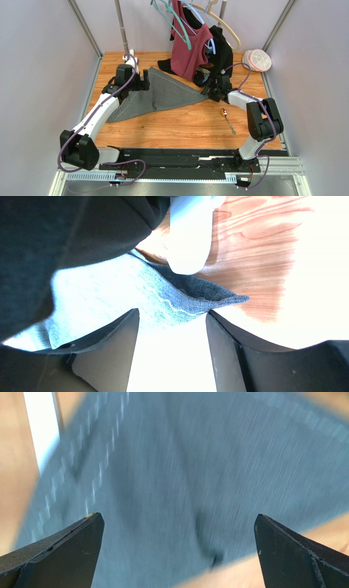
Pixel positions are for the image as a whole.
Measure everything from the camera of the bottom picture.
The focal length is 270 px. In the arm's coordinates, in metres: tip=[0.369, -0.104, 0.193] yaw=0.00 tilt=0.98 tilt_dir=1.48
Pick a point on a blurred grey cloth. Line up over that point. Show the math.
Blurred grey cloth: pixel (191, 472)
Spot straight below the gripper: (159, 517)
Gap right in the picture ≈ 0.038 m
Gap up in the picture ≈ 0.055 m
Picture right, in the arm's axes = (cos(yaw), sin(yaw)) = (cos(0.00), sin(0.00)) = (1.000, 0.000)
Picture up, in the arm's axes = (-sin(yaw), cos(yaw)) = (0.000, 1.000)
Move = gap right * picture right + gap up * picture up = 0.038 * (1.000, 0.000) + 0.055 * (0.000, 1.000) = (0.038, 0.055) m
Goal = tip + move = (0.369, -0.104) + (0.038, 0.055) = (0.407, -0.049) m
Distance to move = sqrt(0.038^2 + 0.055^2) = 0.067 m
Already lined up (within 0.02 m)? 0.067 >= 0.02, so no
